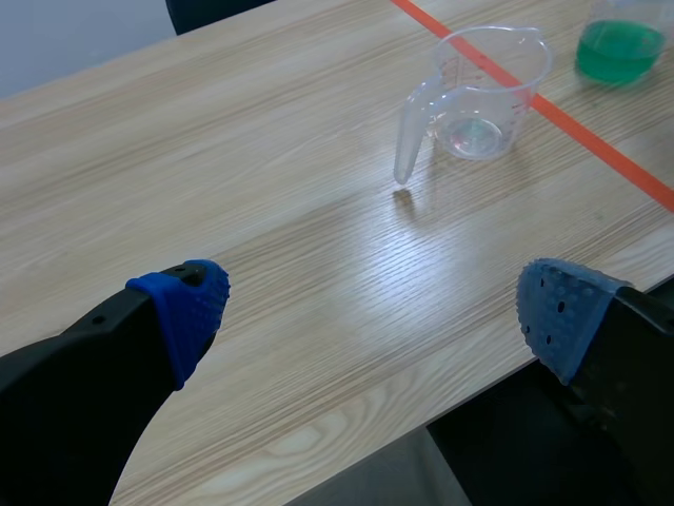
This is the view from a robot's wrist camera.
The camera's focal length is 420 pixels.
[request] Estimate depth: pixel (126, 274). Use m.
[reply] Pixel (126, 274) sits about 0.354 m away.
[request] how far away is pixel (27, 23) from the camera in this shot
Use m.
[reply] Maybe 0.636 m.
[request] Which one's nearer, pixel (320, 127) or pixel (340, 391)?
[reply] Pixel (340, 391) sits closer.
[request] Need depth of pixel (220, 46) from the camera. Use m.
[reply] Maybe 0.540 m.
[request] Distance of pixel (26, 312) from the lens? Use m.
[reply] 0.343 m from the camera.
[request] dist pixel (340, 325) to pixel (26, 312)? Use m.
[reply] roughly 0.266 m
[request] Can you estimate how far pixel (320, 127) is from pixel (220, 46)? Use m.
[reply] Roughly 0.224 m.
